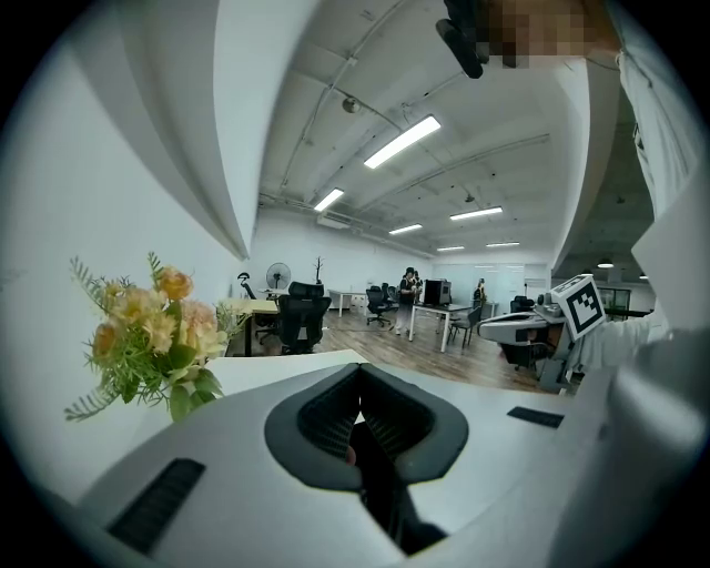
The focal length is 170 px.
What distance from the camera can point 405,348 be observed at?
2604 mm

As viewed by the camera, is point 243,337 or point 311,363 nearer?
point 311,363

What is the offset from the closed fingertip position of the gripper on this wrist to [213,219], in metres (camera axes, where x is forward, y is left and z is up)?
(0.795, 0.970, 0.486)

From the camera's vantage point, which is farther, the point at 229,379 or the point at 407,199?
the point at 407,199

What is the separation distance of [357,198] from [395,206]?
1.15 metres

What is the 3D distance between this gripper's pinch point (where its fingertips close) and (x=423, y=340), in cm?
340.1

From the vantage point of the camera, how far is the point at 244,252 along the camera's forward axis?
2.56 meters

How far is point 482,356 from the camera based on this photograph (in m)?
2.22

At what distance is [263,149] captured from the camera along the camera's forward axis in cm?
158.0

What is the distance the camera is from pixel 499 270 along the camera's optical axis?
15.041 feet

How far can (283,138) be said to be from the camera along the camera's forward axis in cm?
184.0

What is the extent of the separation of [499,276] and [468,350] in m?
3.76

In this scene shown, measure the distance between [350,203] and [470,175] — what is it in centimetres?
291.1

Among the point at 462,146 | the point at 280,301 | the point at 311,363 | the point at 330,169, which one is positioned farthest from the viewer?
the point at 330,169

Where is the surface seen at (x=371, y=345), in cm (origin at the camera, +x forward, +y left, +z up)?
(266.7, -27.5, -105.2)

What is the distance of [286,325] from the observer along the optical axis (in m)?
1.60

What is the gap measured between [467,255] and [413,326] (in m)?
4.09

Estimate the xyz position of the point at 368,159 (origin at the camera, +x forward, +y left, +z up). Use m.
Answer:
(1.957, -0.194, 1.663)

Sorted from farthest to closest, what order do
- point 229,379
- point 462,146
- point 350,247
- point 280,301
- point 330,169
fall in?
1. point 350,247
2. point 330,169
3. point 462,146
4. point 280,301
5. point 229,379

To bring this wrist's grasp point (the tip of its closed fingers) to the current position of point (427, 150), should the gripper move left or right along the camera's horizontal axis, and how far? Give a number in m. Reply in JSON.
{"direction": "right", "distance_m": 1.111}

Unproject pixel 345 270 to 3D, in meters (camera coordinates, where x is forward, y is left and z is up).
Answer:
(5.019, 0.268, 0.367)

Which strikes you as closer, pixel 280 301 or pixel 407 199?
pixel 280 301

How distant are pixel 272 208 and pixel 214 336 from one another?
4.78 metres

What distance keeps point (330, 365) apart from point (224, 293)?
1.72m

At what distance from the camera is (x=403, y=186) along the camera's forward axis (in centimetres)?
322.1

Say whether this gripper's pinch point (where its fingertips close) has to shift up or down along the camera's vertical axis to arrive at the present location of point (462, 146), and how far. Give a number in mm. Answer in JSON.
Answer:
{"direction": "up", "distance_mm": 2102}

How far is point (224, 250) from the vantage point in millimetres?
1415
